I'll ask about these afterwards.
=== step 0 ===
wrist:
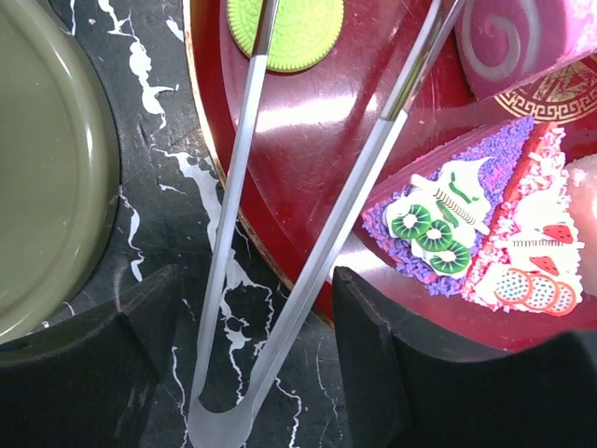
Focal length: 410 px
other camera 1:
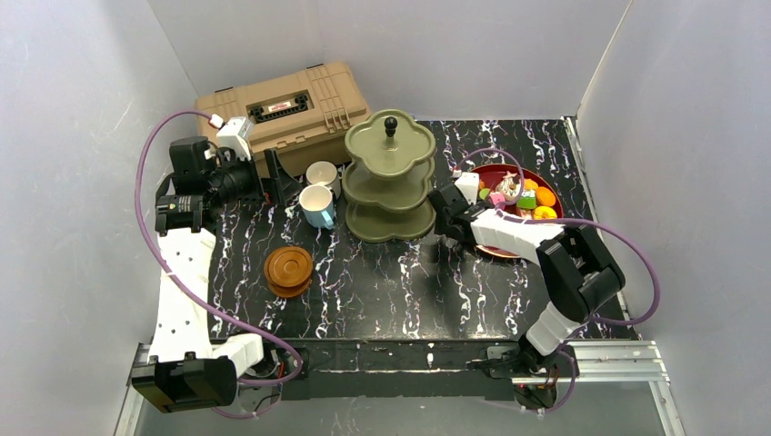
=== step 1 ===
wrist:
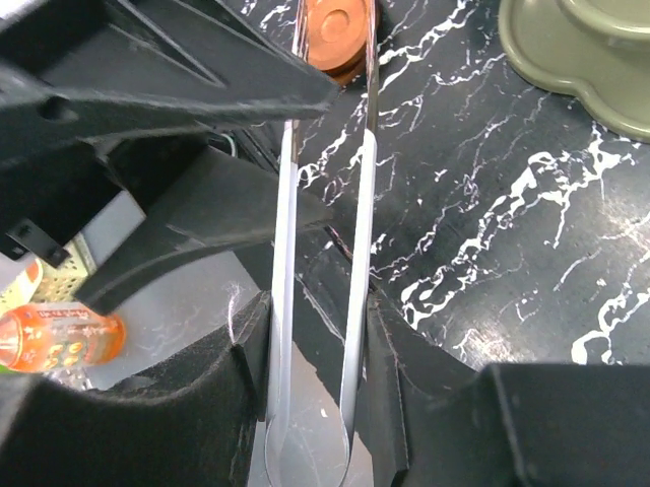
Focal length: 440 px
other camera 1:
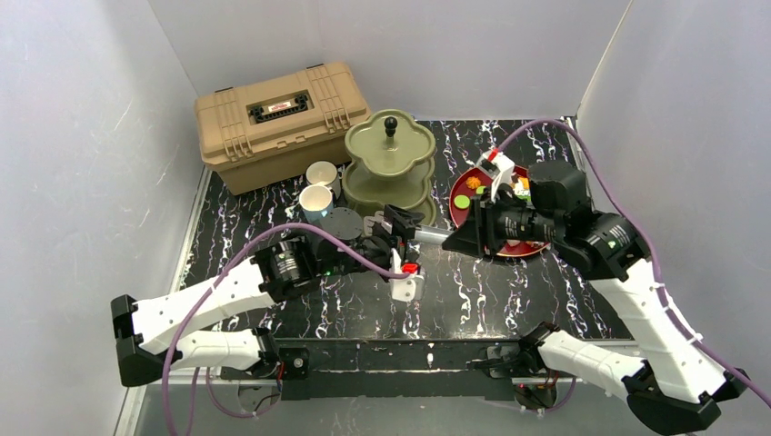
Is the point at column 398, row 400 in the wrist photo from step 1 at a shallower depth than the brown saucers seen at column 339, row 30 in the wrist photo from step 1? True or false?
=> true
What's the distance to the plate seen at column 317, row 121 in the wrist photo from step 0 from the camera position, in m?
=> 0.169
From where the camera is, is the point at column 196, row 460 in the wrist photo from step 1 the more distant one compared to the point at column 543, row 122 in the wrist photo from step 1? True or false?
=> false
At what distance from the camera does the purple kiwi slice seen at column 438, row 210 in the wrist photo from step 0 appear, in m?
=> 0.141
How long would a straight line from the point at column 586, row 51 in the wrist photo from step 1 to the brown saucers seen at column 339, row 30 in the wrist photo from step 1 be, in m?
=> 0.263
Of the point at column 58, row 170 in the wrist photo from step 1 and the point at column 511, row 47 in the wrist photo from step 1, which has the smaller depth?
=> point at column 58, row 170 in the wrist photo from step 1
